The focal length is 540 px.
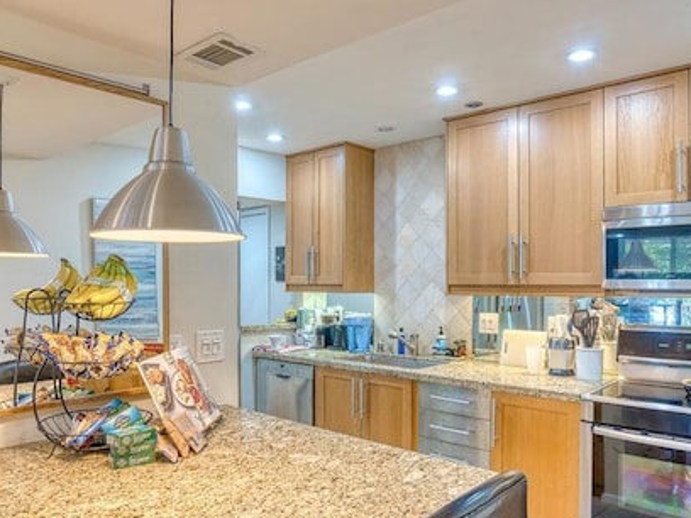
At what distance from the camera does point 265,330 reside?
4.24 meters

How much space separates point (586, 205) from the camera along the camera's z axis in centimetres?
272

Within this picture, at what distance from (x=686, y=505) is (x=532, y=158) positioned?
5.85 ft

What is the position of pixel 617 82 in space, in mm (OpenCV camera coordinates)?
(1316, -851, 2631)

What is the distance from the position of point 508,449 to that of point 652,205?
1.34m

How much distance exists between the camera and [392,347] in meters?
3.82

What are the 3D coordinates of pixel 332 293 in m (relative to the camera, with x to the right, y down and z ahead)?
(-0.10, 0.28, 4.26)

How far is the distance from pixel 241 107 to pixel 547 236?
1.84 meters

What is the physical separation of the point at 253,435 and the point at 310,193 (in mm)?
2569

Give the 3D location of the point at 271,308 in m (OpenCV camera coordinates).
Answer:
(-0.61, 0.42, 4.51)

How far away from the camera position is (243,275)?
4.58m

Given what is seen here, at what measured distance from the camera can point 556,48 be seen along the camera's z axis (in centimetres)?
229

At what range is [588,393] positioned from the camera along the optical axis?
2.31 m

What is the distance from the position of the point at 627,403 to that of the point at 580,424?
23 centimetres

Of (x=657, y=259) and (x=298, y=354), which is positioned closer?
(x=657, y=259)

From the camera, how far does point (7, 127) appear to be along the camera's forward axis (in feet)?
5.54

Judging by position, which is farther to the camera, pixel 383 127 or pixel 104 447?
pixel 383 127

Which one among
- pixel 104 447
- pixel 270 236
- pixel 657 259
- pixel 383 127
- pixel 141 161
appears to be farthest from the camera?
pixel 270 236

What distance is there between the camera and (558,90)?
9.09 feet

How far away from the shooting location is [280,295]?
14.8 feet

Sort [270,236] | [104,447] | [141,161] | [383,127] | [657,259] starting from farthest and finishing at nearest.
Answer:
[270,236] > [383,127] > [657,259] > [141,161] > [104,447]

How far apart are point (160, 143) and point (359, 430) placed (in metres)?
2.34
